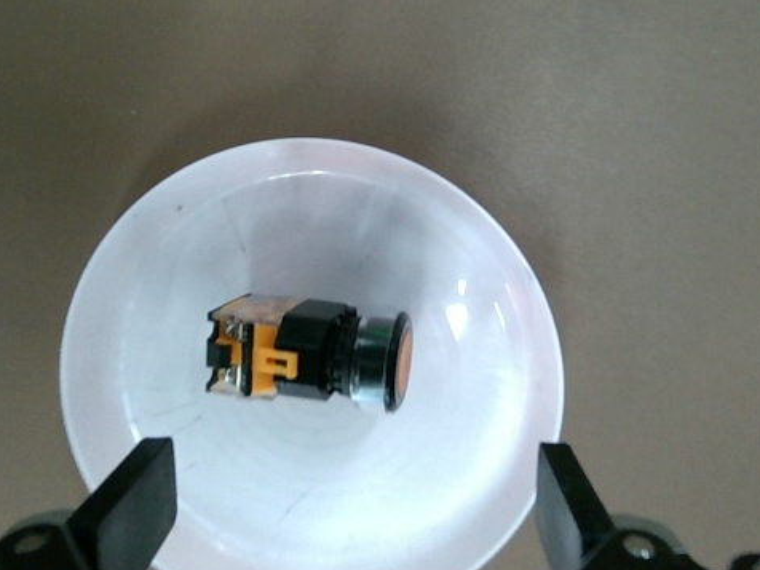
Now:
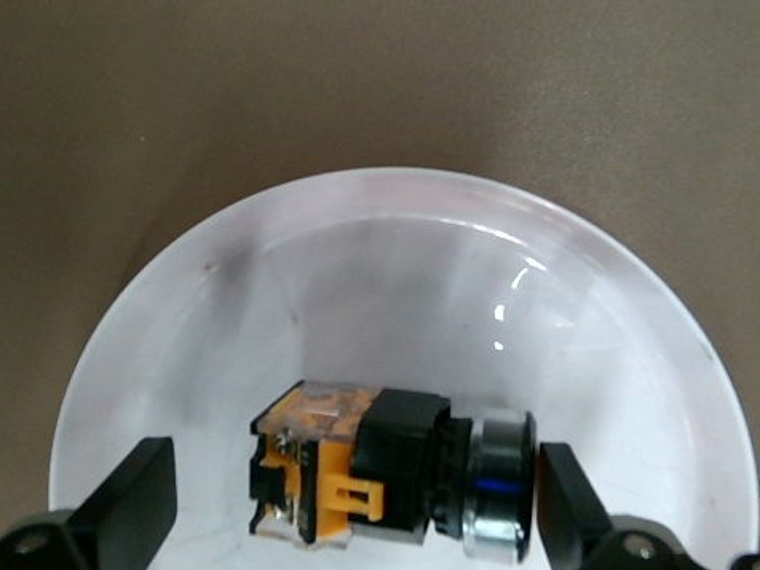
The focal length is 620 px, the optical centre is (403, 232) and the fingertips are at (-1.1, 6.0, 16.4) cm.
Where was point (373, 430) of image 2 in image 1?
[293, 320]
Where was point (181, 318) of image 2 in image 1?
[158, 245]
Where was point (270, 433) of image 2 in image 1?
[222, 320]
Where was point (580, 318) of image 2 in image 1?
[451, 252]
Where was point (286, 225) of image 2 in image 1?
[239, 178]
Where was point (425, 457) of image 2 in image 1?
[327, 338]
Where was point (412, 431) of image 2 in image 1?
[319, 321]
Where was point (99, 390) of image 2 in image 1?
[98, 295]
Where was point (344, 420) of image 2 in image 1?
[274, 314]
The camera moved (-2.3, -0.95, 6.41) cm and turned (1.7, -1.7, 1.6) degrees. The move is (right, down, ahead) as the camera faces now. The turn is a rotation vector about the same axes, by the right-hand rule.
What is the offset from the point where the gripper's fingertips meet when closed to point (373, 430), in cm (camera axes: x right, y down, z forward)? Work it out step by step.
In image 1: (293, 320)
Lens distortion: small
With the camera's turn undone = (293, 320) rotated by (-1.7, 1.7, -1.6) degrees = (314, 341)
Parallax in y = 341 − 430 = -89 px
Pixels from centre = 341 − 232 = 109 px
Depth = (focal length × move down − pixels from centre × move ahead) ÷ parallax = (620 × (-0.95) − 109 × 6.41) ÷ (-89) = (-589 − 698.69) ÷ (-89) = -1287.69 ÷ (-89) = 14.5 cm
Right of the camera = (x − centre x) × depth ÷ focal length = (373 − 403) × 14.5 ÷ 620 = -0.7 cm
Down from the camera = (y − centre y) × depth ÷ focal length = (430 − 232) × 14.5 ÷ 620 = 4.6 cm
From the fingertips = (right, down, depth) − fingertips = (-0.7, 4.6, 14.5) − (-1.1, 6.0, 16.4) = (0.4, -1.4, -1.9) cm
Would the fingertips close on that exact spot? maybe
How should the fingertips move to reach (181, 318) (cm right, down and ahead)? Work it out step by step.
In image 1: (158, 245)
Lens distortion: small
With the camera's turn undone = (158, 245) rotated by (-1.7, 1.7, -1.6) degrees = (179, 270)
Parallax in y = 270 − 318 = -48 px
Pixels from centre = 270 − 232 = 38 px
Depth = (focal length × move down − pixels from centre × move ahead) ÷ parallax = (620 × (-0.95) − 38 × 6.41) ÷ (-48) = (-589 − 243.58) ÷ (-48) = -832.58 ÷ (-48) = 17.3 cm
Right of the camera = (x − centre x) × depth ÷ focal length = (181 − 403) × 17.3 ÷ 620 = -6.2 cm
Down from the camera = (y − centre y) × depth ÷ focal length = (318 − 232) × 17.3 ÷ 620 = 2.4 cm
From the fingertips = (right, down, depth) − fingertips = (-6.2, 2.4, 17.3) − (-1.1, 6.0, 16.4) = (-5.1, -3.6, 0.9) cm
Would the fingertips close on that exact spot? no
